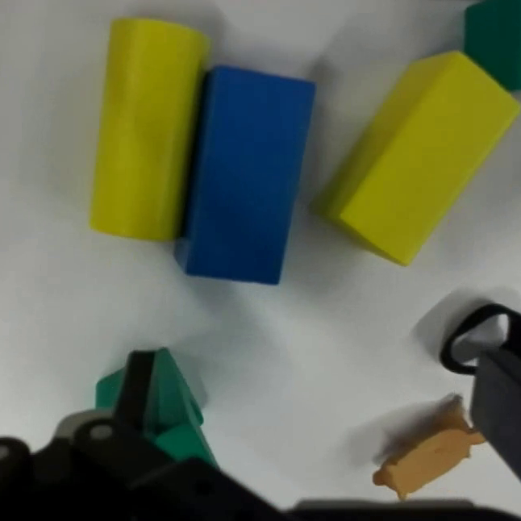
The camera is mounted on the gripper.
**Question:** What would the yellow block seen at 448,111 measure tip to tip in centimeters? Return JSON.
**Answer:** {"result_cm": 6.1}

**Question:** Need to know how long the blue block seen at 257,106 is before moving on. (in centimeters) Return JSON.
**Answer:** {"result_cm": 5.9}

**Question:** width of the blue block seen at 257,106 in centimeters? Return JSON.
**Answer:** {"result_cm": 3.1}

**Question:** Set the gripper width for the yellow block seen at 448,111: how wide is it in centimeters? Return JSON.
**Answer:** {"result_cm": 3.6}

